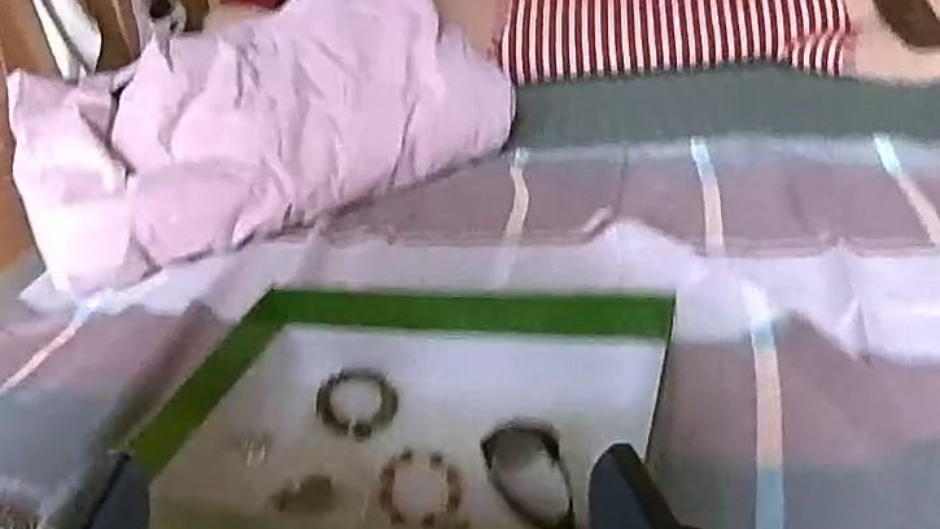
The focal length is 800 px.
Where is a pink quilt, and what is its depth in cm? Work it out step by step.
Location: (267, 123)
Edges: (20, 195), (473, 47)
Size in the image = √((473 - 20)² + (195 - 47)²) = 477 px
True size ≈ 52.6 cm
Depth = focal length · true size / size in the image = 800 · 52.6 / 477 = 88.2 cm
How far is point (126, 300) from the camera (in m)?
0.747
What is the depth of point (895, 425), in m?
0.371
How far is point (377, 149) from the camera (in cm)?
81.7
